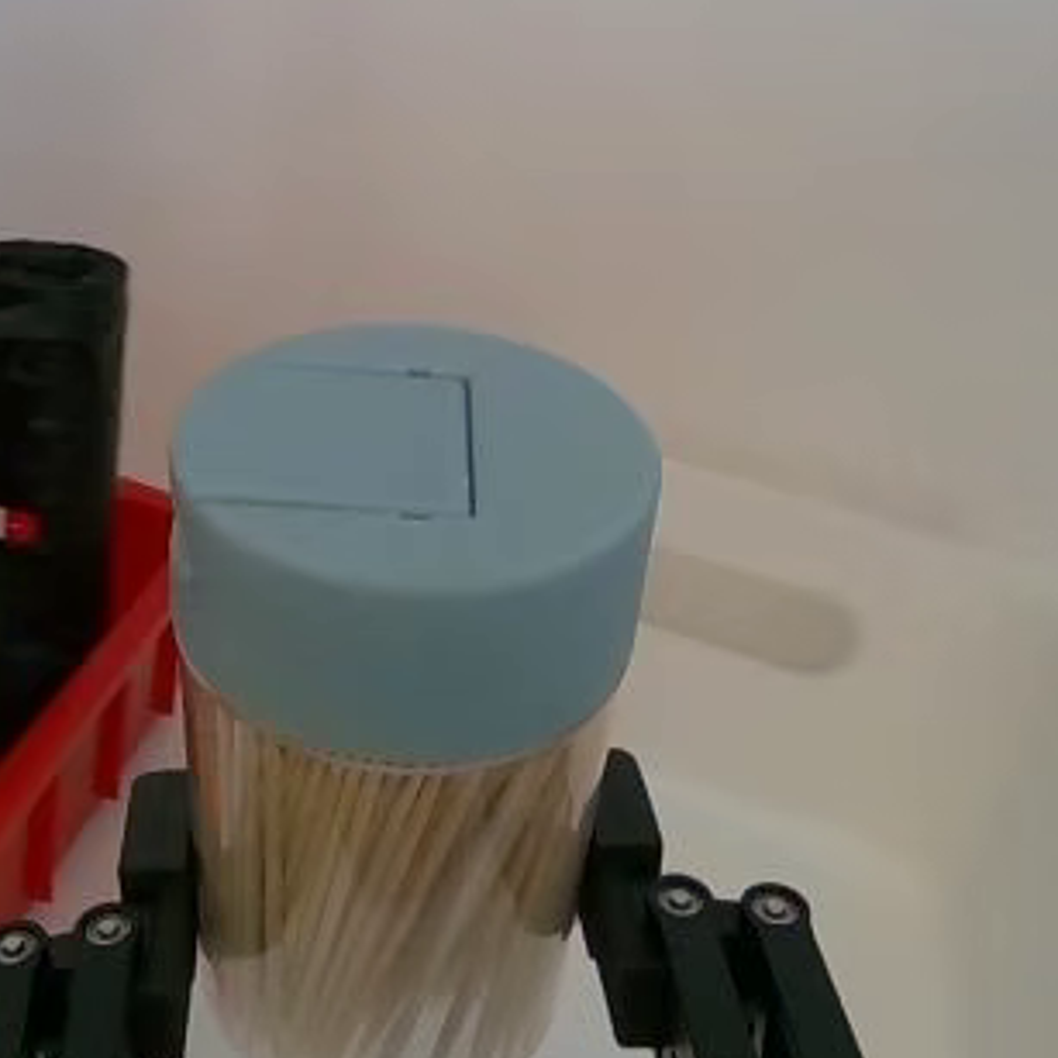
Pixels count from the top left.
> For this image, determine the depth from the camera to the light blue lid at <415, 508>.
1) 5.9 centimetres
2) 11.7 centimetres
2
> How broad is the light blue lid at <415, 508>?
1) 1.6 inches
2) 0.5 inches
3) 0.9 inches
1
